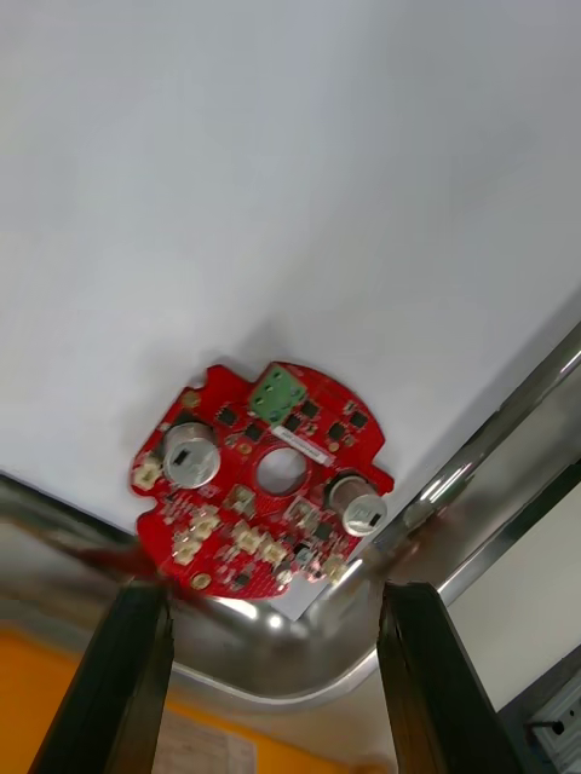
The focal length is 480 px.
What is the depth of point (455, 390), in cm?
17.6
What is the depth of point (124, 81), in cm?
12.3
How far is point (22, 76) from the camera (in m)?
0.119
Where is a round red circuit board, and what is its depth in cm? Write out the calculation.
Position in the image: (269, 479)
Opposite edges: (196, 589), (321, 374)
Span in the image = √((321 - 196)² + (589 - 374)²) = 249 px
Actual span ≈ 9.1 cm
Distance from the camera = focal length × actual span / span in the image = 480 × 9.1 / 249 = 17.5 cm
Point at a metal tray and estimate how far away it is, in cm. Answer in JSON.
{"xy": [483, 471], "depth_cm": 17.9}
